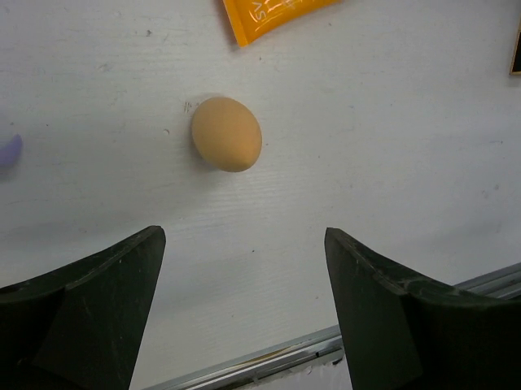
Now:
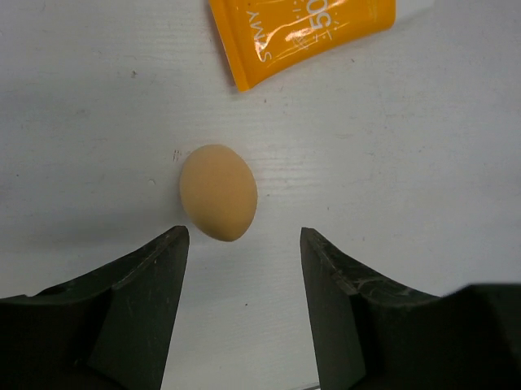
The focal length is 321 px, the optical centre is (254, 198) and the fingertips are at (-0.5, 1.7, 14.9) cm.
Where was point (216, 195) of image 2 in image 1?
[229, 129]
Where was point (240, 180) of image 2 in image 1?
[247, 121]
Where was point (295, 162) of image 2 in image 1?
[289, 113]
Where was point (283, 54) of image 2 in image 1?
[275, 13]
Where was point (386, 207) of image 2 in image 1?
[368, 156]
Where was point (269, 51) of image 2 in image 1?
[264, 10]
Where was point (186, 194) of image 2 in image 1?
[198, 137]
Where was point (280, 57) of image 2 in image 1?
[272, 16]
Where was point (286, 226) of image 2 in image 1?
[284, 172]
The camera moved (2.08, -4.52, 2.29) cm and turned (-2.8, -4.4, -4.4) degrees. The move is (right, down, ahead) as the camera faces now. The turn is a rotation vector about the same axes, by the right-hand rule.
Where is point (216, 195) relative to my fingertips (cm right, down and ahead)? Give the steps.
In image 1: (229, 129)
Lens distortion: small
With the camera's turn undone = (229, 129) rotated by (2.8, 4.4, 4.4) degrees = (260, 112)
Shift in y = 112 - 195 = -83 px
Pixels from centre = 112 - 198 = -86 px
Depth = (focal length × move down - pixels from centre × move ahead) / shift = (321 × (-4.52) - (-86) × 2.29) / (-83) = (-1450.92 - (-196.94)) / (-83) = -1253.98 / (-83) = 15.1 cm
Right of the camera = (x - centre x) × depth / focal length = (216 - 254) × 15.1 / 321 = -1.8 cm
Down from the camera = (y - centre y) × depth / focal length = (195 - 198) × 15.1 / 321 = -0.1 cm
Offset = (right, down, depth) - fingertips = (-1.8, -0.1, 15.1) - (-0.5, 1.7, 14.9) = (-1.3, -1.8, 0.2) cm
Between the fingers? maybe
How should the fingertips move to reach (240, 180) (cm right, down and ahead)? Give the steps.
In image 1: (247, 121)
Lens distortion: small
With the camera's turn undone = (247, 121) rotated by (2.8, 4.4, 4.4) degrees = (278, 105)
Shift in y = 105 - 180 = -75 px
Pixels from centre = 105 - 198 = -93 px
Depth = (focal length × move down - pixels from centre × move ahead) / shift = (321 × (-4.52) - (-93) × 2.29) / (-75) = (-1450.92 - (-212.97)) / (-75) = -1237.95 / (-75) = 16.5 cm
Right of the camera = (x - centre x) × depth / focal length = (240 - 254) × 16.5 / 321 = -0.7 cm
Down from the camera = (y - centre y) × depth / focal length = (180 - 198) × 16.5 / 321 = -0.9 cm
Offset = (right, down, depth) - fingertips = (-0.7, -0.9, 16.5) - (-0.5, 1.7, 14.9) = (-0.2, -2.6, 1.6) cm
Between the fingers? no
